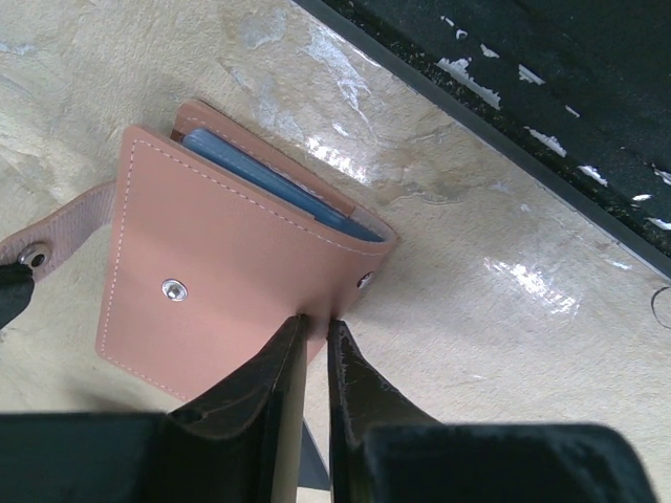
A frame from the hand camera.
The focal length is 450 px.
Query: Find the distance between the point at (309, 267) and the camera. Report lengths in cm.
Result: 13.2 cm
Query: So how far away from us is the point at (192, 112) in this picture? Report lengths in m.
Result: 0.132 m
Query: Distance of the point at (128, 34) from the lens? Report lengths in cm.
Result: 12.7 cm
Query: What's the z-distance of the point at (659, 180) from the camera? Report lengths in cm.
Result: 10.1 cm
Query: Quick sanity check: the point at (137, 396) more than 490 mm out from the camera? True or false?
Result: false
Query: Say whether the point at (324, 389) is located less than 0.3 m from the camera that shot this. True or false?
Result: true
